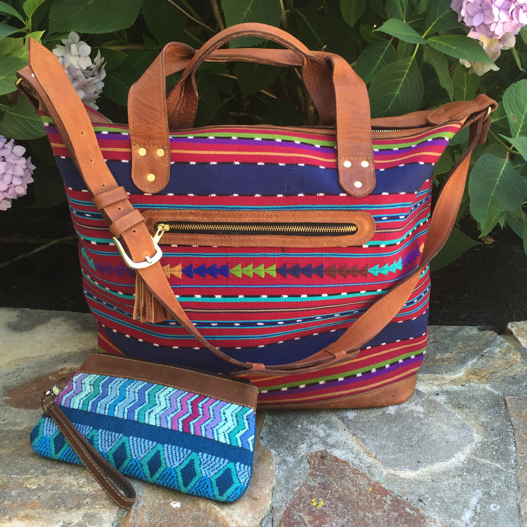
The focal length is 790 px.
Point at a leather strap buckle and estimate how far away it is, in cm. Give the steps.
Location: (146, 258)
Edges: (119, 253), (160, 259)
Size in pixels = √((160 - 119)² + (259 - 253)²) = 41 px
Real size ≈ 4.5 cm
Distance = focal length × real size / size in pixels = 790 × 4.5 / 41 = 86.7 cm
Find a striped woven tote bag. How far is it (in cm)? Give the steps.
Location: (258, 226)
Edges: (19, 86), (428, 289)
Size in pixels = √((428 - 19)² + (289 - 86)²) = 457 px
Real size ≈ 53.8 cm
Distance = focal length × real size / size in pixels = 790 × 53.8 / 457 = 93.0 cm
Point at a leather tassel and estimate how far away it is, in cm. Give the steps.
Location: (147, 304)
Edges: (135, 273), (155, 322)
Size in pixels = √((155 - 135)² + (322 - 273)²) = 53 px
Real size ≈ 6.2 cm
Distance = focal length × real size / size in pixels = 790 × 6.2 / 53 = 92.4 cm
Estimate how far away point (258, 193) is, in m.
0.90
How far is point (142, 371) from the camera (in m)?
0.94
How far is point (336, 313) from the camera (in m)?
0.96
